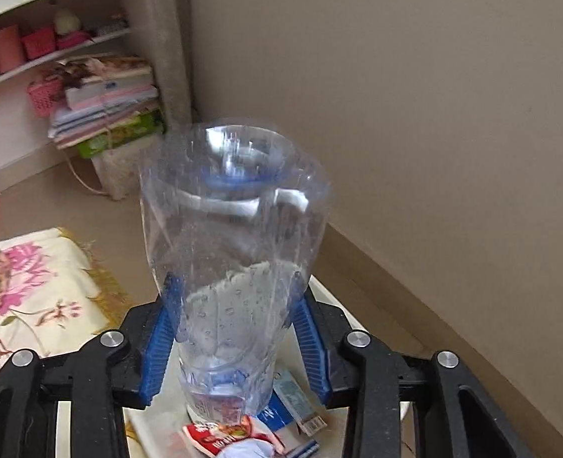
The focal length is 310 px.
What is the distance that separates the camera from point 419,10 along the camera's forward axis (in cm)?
28.8

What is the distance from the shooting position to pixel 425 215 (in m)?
0.439

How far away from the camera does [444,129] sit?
35.3cm

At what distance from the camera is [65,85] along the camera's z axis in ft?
2.006

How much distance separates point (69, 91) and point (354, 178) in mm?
727

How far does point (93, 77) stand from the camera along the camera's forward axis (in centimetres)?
61.4

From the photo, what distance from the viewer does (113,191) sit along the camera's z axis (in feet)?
2.592

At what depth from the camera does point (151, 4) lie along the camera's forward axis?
564mm

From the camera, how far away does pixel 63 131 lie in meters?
0.628

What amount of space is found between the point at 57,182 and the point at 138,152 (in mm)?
421

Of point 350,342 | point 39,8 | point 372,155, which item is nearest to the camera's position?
point 350,342

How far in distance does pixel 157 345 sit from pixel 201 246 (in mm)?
33

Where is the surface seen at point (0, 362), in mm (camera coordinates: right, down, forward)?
(-305, 163, 210)

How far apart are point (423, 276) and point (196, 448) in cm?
43.6

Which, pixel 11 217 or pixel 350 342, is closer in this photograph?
pixel 350 342

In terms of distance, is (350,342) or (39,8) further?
(39,8)

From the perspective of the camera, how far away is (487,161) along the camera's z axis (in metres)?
0.321

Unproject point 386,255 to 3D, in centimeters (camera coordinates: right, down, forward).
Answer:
(19.6, 5.0, 54.7)

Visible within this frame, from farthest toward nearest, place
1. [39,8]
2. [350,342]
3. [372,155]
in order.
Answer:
1. [39,8]
2. [372,155]
3. [350,342]

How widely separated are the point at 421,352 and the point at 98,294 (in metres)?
0.559

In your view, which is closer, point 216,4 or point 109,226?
point 216,4

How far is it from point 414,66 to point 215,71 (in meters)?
0.573

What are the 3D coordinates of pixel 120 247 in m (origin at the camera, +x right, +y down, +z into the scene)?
(-0.402, 0.052, 0.696)
